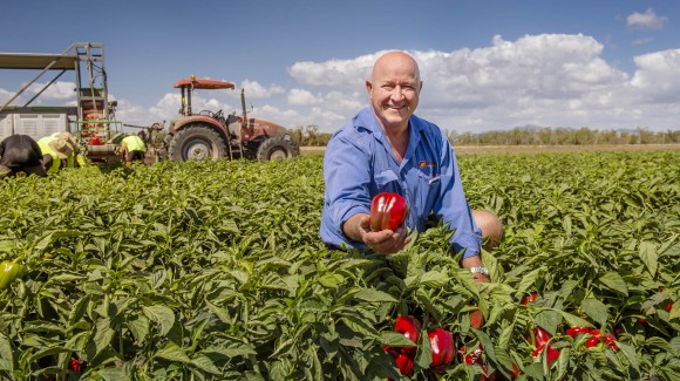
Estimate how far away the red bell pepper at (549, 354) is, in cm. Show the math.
Edges: (536, 348), (557, 359)
True span ≈ 7.1 cm
Span in the image = √((557 − 536)² + (359 − 348)²) = 24 px
Focal length ≈ 580 px
Depth = focal length × true span / span in the image = 580 × 7.1 / 24 = 171.6 cm
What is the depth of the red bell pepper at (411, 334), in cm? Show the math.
Edges: (410, 316), (410, 356)
True span ≈ 11.6 cm
Span in the image = 356 − 316 = 40 px
Depth = focal length × true span / span in the image = 580 × 11.6 / 40 = 168.2 cm
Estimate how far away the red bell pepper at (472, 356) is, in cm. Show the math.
Edges: (459, 353), (483, 353)
True span ≈ 7.3 cm
Span in the image = 483 − 459 = 24 px
Depth = focal length × true span / span in the image = 580 × 7.3 / 24 = 176.4 cm
